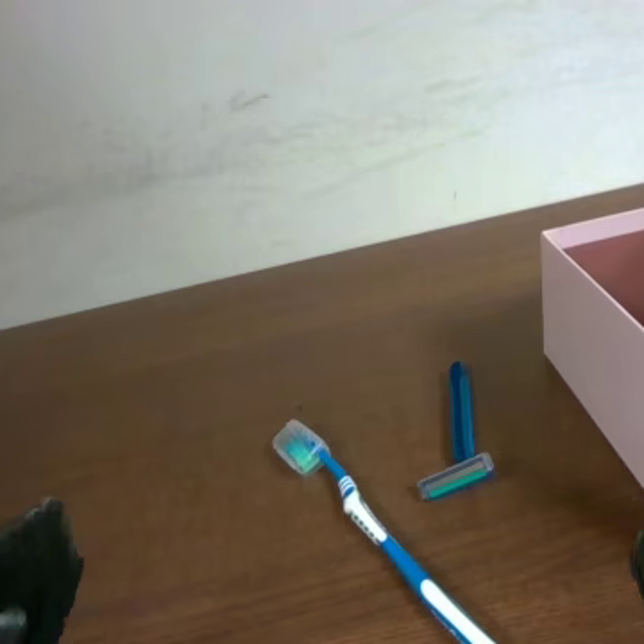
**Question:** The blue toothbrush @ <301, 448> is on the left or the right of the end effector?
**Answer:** left

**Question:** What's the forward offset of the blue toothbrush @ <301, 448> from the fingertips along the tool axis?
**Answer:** 0.214 metres

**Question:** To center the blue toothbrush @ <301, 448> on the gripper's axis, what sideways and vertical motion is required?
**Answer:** 0.036 metres to the left and 0.152 metres down

